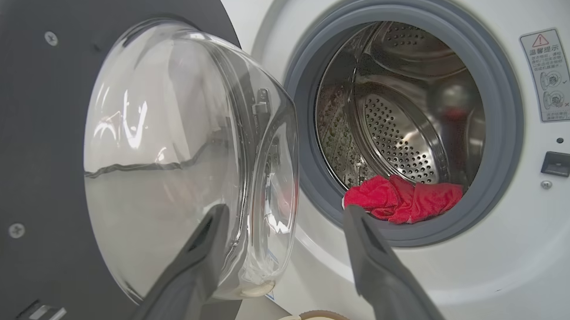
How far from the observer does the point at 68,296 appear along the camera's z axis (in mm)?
154

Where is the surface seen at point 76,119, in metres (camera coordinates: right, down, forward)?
(-0.124, -0.024, 0.165)

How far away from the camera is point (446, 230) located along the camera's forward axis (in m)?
0.34

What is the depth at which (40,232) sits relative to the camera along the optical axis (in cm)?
14.2

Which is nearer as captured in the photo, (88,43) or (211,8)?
(88,43)

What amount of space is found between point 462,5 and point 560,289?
0.922 feet

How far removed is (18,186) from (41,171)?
1.3 centimetres

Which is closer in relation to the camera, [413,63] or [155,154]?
[155,154]

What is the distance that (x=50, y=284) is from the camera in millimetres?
146

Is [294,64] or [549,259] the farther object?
[294,64]

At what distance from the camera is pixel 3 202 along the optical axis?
127mm

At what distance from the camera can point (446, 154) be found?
2.133ft

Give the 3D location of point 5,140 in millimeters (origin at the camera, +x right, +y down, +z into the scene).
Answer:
(-135, -10, 130)

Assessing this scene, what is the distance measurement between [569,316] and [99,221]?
1.350ft

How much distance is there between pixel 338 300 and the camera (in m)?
0.49

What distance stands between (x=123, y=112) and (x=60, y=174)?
55 mm

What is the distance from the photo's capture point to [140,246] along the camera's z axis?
0.19 m

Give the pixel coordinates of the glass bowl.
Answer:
(183, 155)
